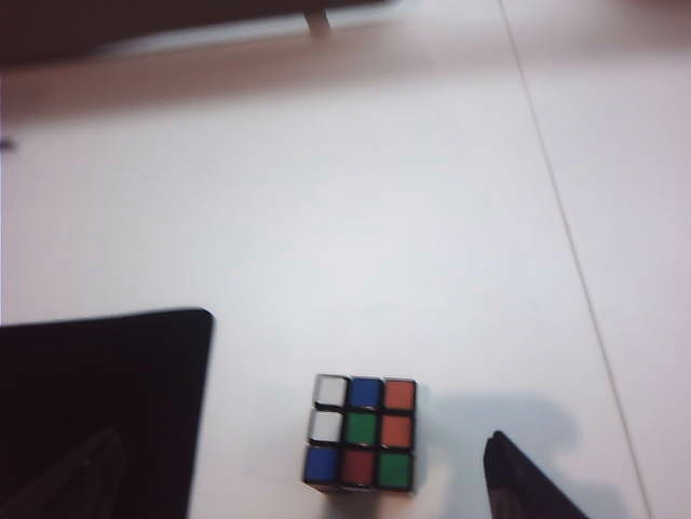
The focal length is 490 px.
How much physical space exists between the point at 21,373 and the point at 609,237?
1.499 feet

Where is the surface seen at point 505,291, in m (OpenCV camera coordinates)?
(0.113, 0.024, 0.359)

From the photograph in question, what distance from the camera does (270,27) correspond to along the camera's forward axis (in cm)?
57.4

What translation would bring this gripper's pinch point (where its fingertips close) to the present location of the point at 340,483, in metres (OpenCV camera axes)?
(0.003, 0.079, 0.157)

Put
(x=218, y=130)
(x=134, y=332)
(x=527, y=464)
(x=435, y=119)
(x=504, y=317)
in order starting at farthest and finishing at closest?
(x=218, y=130) → (x=435, y=119) → (x=134, y=332) → (x=504, y=317) → (x=527, y=464)

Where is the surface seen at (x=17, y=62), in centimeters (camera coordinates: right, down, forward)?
(-41.3, -24.2, 60.6)

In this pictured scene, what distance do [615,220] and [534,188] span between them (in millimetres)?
64

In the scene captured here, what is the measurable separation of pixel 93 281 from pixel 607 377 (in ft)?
1.30

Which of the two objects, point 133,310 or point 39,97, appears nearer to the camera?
point 133,310

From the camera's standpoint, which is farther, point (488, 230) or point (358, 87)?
point (358, 87)

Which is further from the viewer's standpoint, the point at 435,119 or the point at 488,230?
the point at 435,119

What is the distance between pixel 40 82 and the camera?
577 millimetres

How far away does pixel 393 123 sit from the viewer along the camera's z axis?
465 mm

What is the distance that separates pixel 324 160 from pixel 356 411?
0.25m

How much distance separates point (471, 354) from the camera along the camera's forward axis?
13.32 inches

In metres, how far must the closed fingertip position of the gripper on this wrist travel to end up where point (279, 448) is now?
0.25

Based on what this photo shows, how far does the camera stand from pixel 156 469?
323 millimetres

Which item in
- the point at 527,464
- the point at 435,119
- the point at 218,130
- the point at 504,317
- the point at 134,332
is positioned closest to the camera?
the point at 527,464

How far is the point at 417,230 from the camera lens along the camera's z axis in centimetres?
39.7

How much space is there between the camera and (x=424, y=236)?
0.39 meters

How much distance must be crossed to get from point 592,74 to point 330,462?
42.0 cm

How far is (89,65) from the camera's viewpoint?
58.3 cm

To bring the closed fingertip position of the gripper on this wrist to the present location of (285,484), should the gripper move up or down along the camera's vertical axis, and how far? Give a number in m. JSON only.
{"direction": "down", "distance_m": 0.105}

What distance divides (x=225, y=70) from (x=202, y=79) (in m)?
0.03

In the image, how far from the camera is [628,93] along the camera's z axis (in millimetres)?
445

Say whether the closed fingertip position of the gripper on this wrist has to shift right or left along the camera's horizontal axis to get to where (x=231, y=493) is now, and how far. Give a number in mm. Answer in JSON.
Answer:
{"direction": "left", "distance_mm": 67}

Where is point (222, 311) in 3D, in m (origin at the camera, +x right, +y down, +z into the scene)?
(-0.100, 0.042, 0.381)
